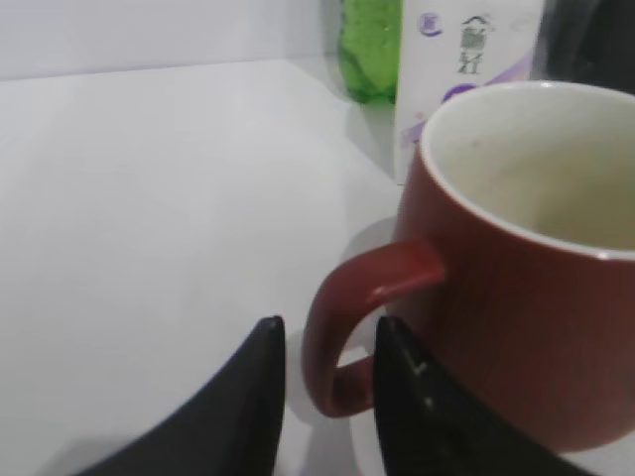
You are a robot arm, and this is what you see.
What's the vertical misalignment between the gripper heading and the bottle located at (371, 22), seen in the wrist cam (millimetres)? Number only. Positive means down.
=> -79
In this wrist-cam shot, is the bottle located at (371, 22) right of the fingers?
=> Yep.
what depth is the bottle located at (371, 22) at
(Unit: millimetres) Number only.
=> 286
